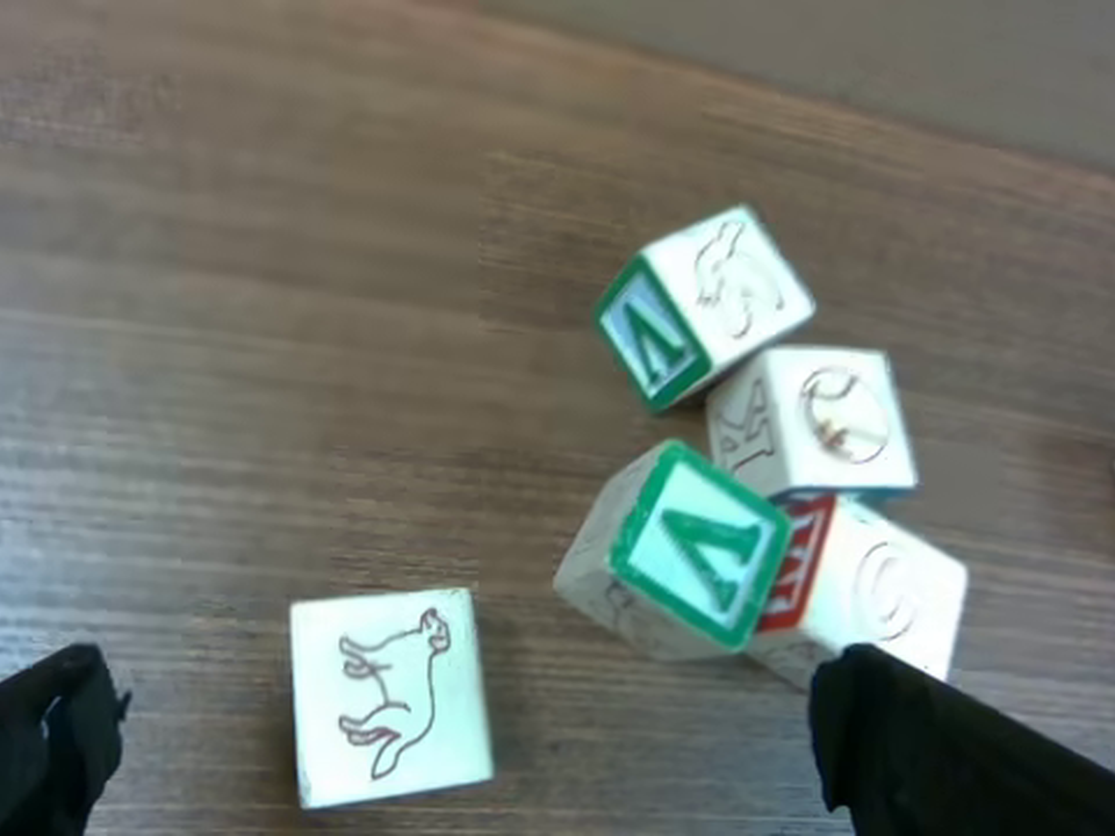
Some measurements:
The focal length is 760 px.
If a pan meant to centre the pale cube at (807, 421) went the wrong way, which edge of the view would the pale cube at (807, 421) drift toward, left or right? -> right
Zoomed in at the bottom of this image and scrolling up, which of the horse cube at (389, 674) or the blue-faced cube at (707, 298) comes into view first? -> the horse cube
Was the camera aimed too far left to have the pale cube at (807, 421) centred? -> yes
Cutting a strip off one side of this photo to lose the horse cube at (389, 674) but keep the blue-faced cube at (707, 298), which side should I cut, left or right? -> left
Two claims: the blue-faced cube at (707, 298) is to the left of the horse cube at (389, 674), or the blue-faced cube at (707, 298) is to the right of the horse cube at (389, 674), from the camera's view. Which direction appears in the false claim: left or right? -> left
